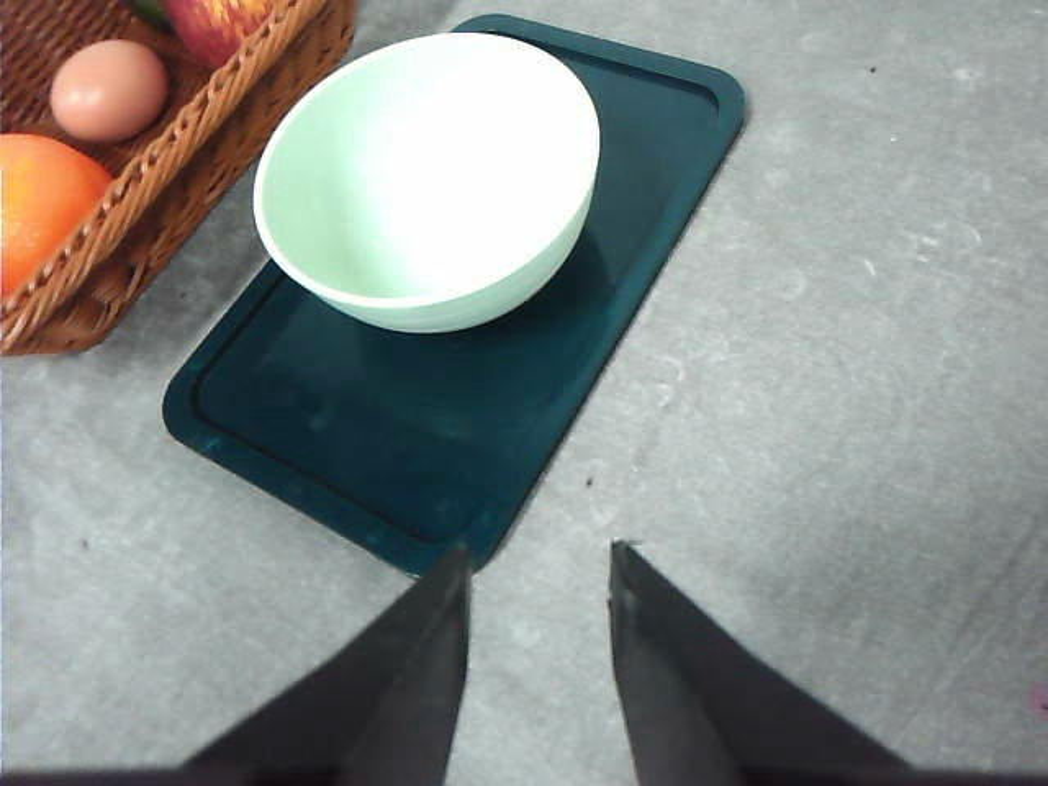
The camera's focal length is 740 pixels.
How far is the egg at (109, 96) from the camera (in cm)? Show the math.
True size: about 5.0 cm
Edges: (109, 40), (109, 141)
Apparent size = 141 - 40 = 101 px
Depth = focal length * true size / apparent size = 740 * 5.0 / 101 = 36.6 cm
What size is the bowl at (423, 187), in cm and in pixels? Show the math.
True size: about 12.7 cm
Edges: (256, 182), (593, 182)
Apparent size = 593 - 256 = 337 px
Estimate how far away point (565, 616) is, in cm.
26.1
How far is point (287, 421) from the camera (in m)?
0.306
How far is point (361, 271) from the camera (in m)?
0.312
